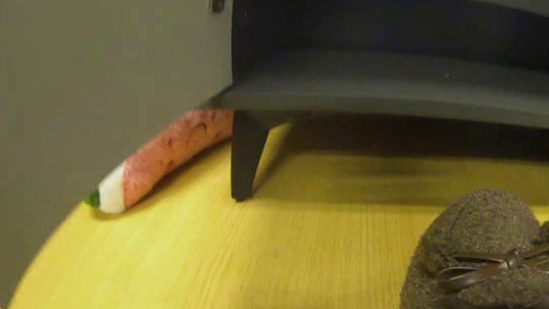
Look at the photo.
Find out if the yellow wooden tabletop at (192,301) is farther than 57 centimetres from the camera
No
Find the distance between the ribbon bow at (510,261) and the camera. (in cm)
10.4 centimetres
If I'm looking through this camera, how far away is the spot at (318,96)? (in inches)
10.0 inches
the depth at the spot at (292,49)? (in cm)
45.7 centimetres
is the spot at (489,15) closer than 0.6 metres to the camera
Yes
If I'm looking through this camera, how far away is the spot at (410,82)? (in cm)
28.1 centimetres
